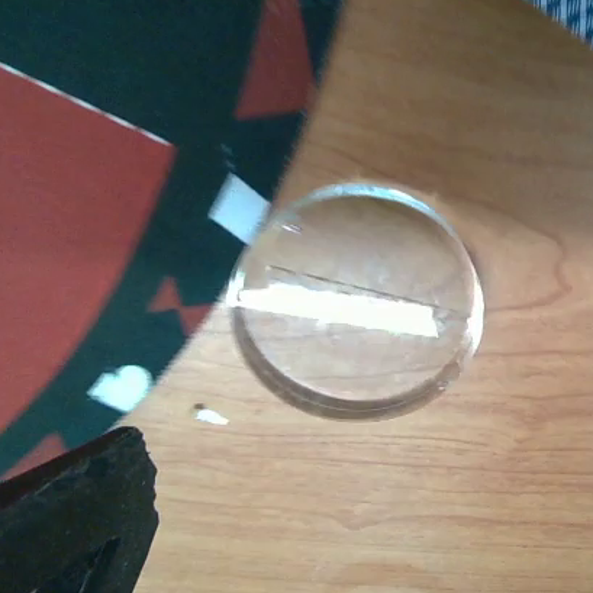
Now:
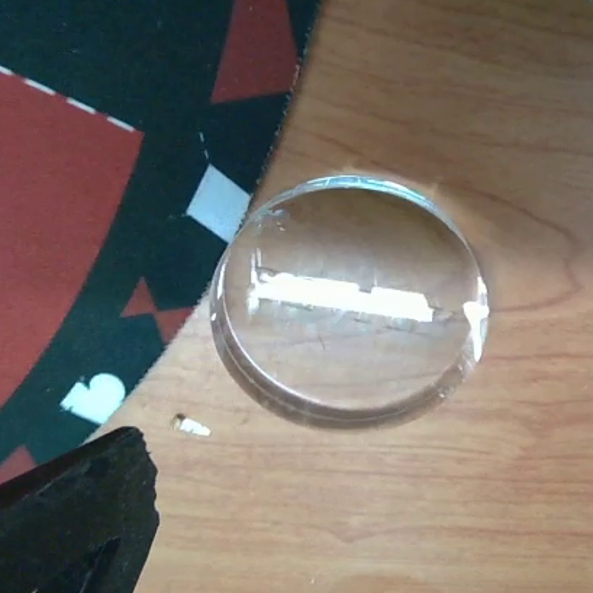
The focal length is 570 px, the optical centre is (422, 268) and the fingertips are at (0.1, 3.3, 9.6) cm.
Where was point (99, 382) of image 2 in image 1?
[126, 373]
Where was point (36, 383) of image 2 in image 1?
[68, 373]
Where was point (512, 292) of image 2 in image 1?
[506, 292]
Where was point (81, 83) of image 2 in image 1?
[121, 101]
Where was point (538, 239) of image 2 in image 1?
[530, 244]
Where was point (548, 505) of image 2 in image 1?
[542, 495]
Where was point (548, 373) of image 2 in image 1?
[540, 369]
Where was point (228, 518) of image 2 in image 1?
[241, 505]
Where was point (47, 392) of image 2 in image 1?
[77, 382]
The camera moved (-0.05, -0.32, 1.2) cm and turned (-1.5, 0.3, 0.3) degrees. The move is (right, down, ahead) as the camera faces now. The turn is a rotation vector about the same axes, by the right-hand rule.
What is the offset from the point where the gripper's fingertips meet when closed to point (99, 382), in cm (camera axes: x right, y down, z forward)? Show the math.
Match in image 1: (126, 373)
Lens distortion: small
Corrected for the turn = (126, 373) rotated by (1.5, -0.3, -0.3) degrees = (124, 359)
Parallax in x = 124 - 99 = 25 px
Pixels from centre = 124 - 422 = -298 px
Depth = (focal length * move right - pixels from centre * move ahead) / parallax = (570 * (-0.05) - (-298) * 1.2) / 25 = (-28.5 - (-357.6)) / 25 = 329.1 / 25 = 13.2 cm
Right of the camera = (x - centre x) * depth / focal length = (99 - 422) * 13.2 / 570 = -7.5 cm
Down from the camera = (y - centre y) * depth / focal length = (382 - 268) * 13.2 / 570 = 2.6 cm
From the fingertips = (right, down, depth) - fingertips = (-7.5, 2.6, 13.2) - (0.1, 3.3, 9.6) = (-7.6, -0.7, 3.6) cm
Would the fingertips close on that exact spot? no
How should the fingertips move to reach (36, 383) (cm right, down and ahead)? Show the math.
Match in image 1: (68, 373)
Lens distortion: small
Corrected for the turn = (68, 373) rotated by (1.5, -0.3, -0.3) degrees = (66, 360)
Parallax in x = 66 - 36 = 30 px
Pixels from centre = 66 - 422 = -356 px
Depth = (focal length * move right - pixels from centre * move ahead) / parallax = (570 * (-0.05) - (-356) * 1.2) / 30 = (-28.5 - (-427.2)) / 30 = 398.7 / 30 = 13.3 cm
Right of the camera = (x - centre x) * depth / focal length = (36 - 422) * 13.3 / 570 = -9.0 cm
Down from the camera = (y - centre y) * depth / focal length = (383 - 268) * 13.3 / 570 = 2.7 cm
From the fingertips = (right, down, depth) - fingertips = (-9.0, 2.7, 13.3) - (0.1, 3.3, 9.6) = (-9.1, -0.6, 3.7) cm
Would the fingertips close on that exact spot? no
